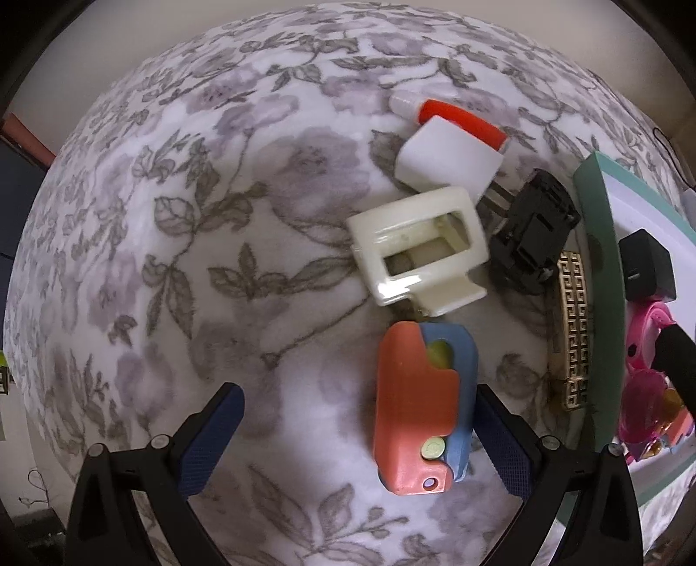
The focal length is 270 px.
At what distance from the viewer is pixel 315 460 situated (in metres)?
0.108

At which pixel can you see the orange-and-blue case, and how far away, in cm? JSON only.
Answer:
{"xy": [420, 409], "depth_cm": 8.9}

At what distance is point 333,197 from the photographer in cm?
12.9

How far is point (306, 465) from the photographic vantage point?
0.108 m

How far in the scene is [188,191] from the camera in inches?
5.47

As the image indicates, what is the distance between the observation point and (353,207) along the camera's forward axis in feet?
0.419

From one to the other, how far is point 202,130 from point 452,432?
0.246 meters

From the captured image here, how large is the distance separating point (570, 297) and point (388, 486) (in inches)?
4.64

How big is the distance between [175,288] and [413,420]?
0.450ft

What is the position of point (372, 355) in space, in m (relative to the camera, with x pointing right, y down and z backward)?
(0.008, 0.021, -0.115)

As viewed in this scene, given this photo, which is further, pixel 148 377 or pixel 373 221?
pixel 148 377

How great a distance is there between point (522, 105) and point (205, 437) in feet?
0.925

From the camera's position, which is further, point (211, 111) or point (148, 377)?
point (211, 111)

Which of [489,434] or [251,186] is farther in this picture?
[251,186]

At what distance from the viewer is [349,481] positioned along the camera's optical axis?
105 millimetres

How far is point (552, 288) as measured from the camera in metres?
0.106

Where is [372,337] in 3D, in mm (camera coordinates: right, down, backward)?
(9, 14, -116)

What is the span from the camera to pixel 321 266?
0.405 feet
